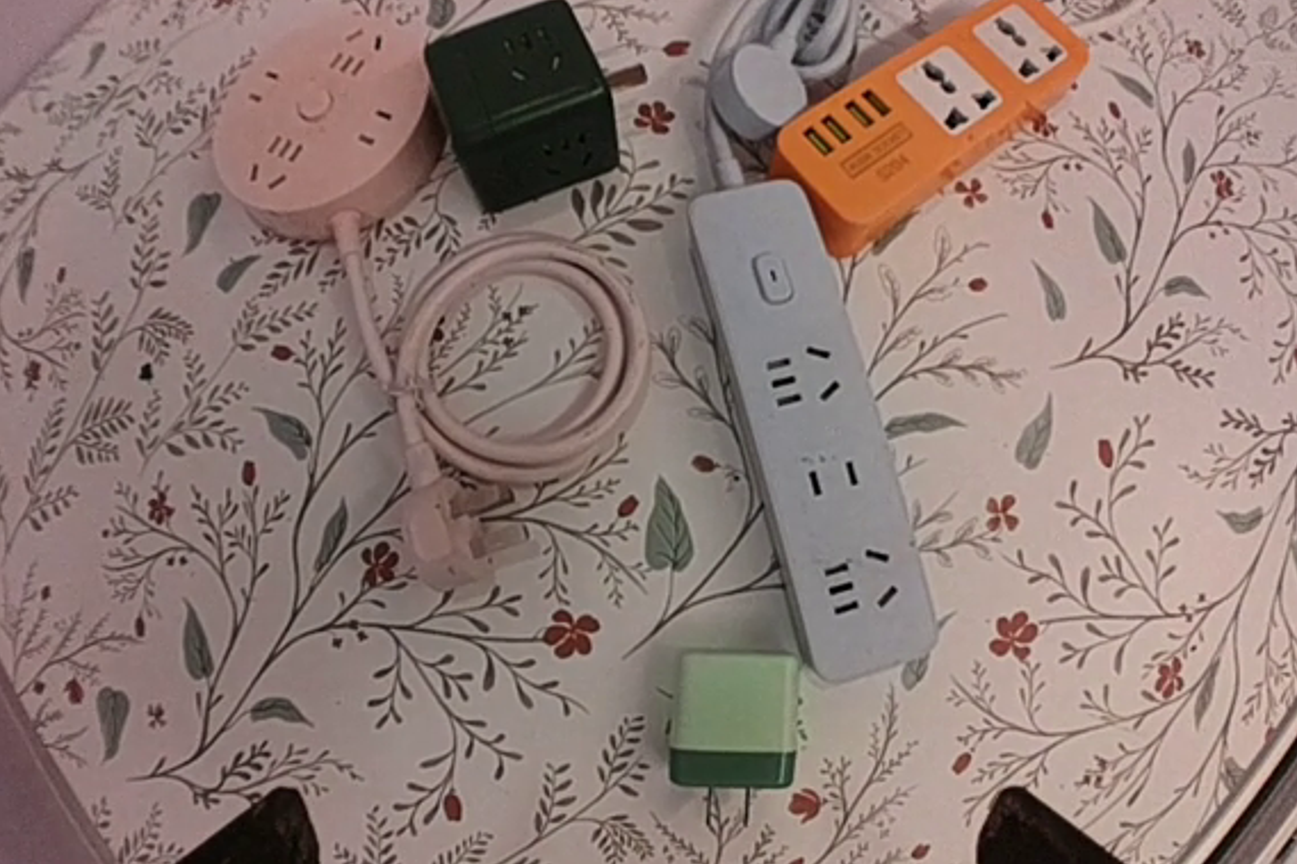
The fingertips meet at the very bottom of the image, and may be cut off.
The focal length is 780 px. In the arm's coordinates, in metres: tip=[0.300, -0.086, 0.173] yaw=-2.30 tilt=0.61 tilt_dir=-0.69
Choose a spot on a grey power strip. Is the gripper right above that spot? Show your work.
Grey power strip: at (817, 445)
Spot straight below the gripper: (659, 684)
Error right in the picture ~ 0.051 m
Error up in the picture ~ 0.080 m
Picture right, in the arm's axes = (cos(yaw), sin(yaw)) = (cos(-2.30), sin(-2.30)) = (-0.666, -0.746)
Picture up, in the arm's axes = (-sin(yaw), cos(yaw)) = (0.746, -0.666)
Move = error right * picture right + error up * picture up = 0.051 * (-0.666, -0.746) + 0.080 * (0.746, -0.666) = (0.026, -0.091) m
Target = tip + move = (0.300, -0.086) + (0.026, -0.091) = (0.326, -0.177) m
Distance to move = sqrt(0.026**2 + (-0.091)**2) = 0.095 m
Lined up (within 0.02 m)? 0.095 >= 0.02, so no
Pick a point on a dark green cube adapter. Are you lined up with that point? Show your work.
Dark green cube adapter: at (523, 92)
Spot straight below the gripper: (659, 684)
Error right in the picture ~ -0.046 m
Error up in the picture ~ 0.197 m
Picture right, in the arm's axes = (cos(yaw), sin(yaw)) = (cos(-2.30), sin(-2.30)) = (-0.666, -0.746)
Picture up, in the arm's axes = (-sin(yaw), cos(yaw)) = (0.746, -0.666)
Move = error right * picture right + error up * picture up = -0.046 * (-0.666, -0.746) + 0.197 * (0.746, -0.666) = (0.178, -0.097) m
Target = tip + move = (0.300, -0.086) + (0.178, -0.097) = (0.478, -0.183) m
Distance to move = sqrt(0.178**2 + (-0.097)**2) = 0.203 m
Lined up (within 0.02 m)? 0.203 >= 0.02, so no
